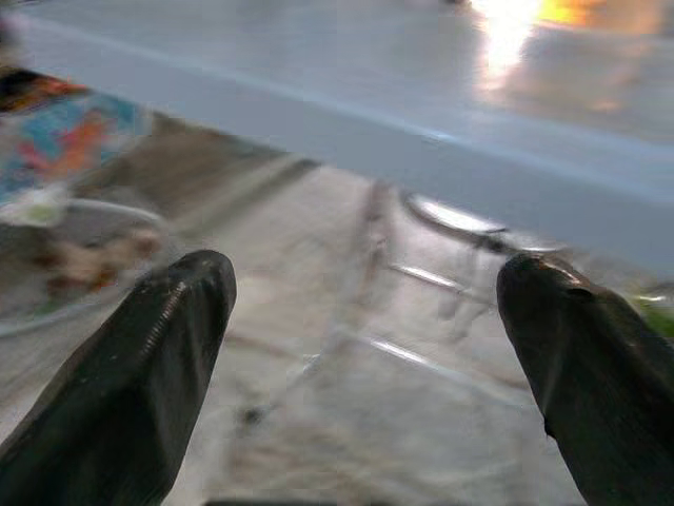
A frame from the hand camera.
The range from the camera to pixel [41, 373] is 35 in.
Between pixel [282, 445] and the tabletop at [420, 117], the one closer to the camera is the tabletop at [420, 117].
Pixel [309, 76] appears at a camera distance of 11 in.
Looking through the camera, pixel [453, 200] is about 10 in away.
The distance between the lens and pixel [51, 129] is 42 in.
